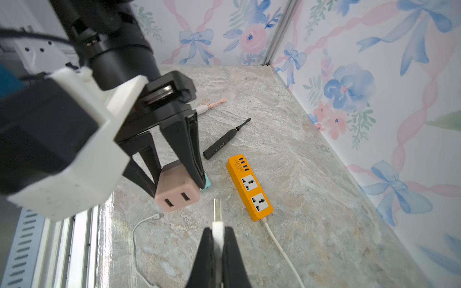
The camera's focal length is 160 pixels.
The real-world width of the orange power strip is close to 0.057 m.
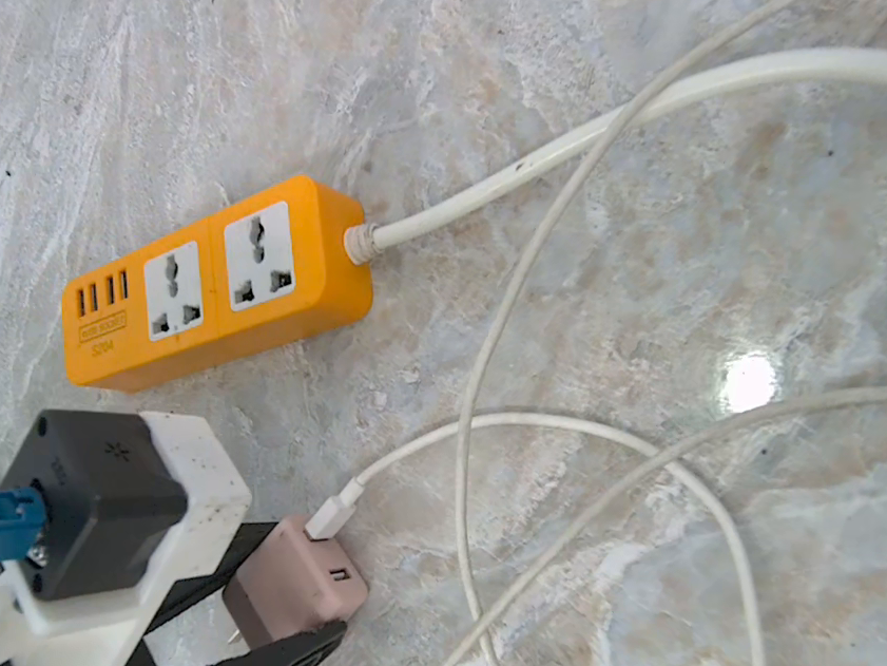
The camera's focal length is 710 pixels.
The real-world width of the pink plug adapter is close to 0.036 m.
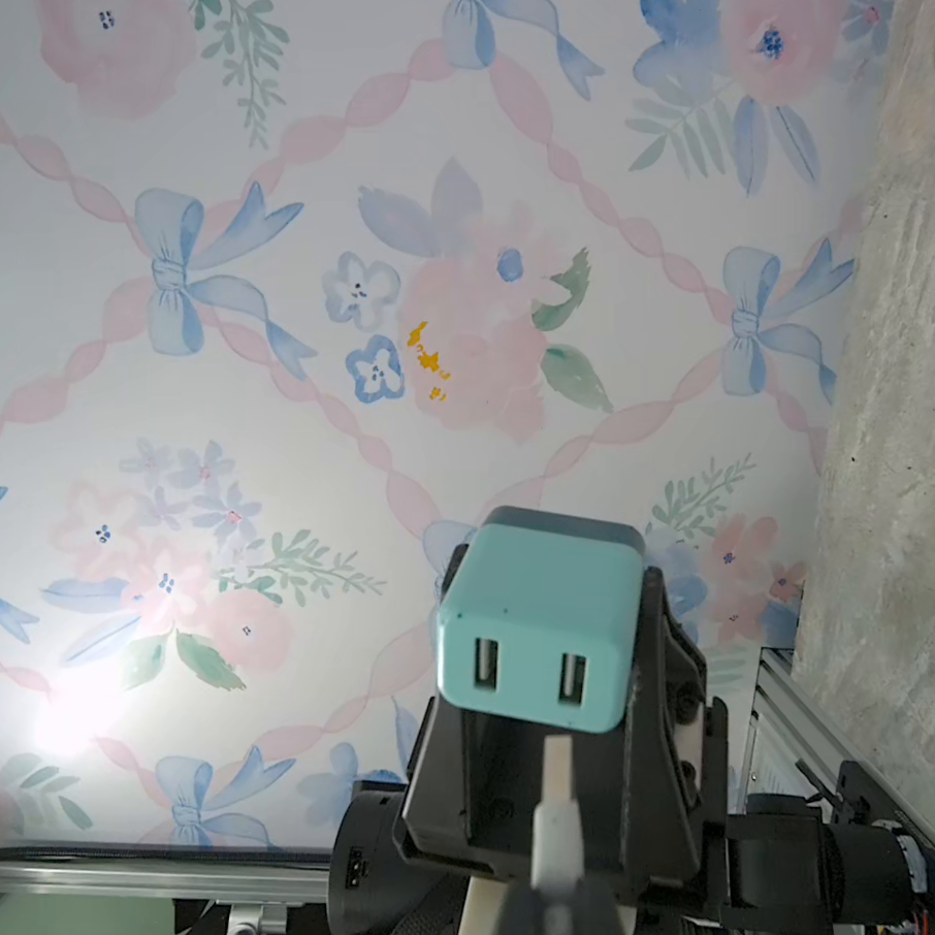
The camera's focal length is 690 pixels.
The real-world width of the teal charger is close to 0.037 m.
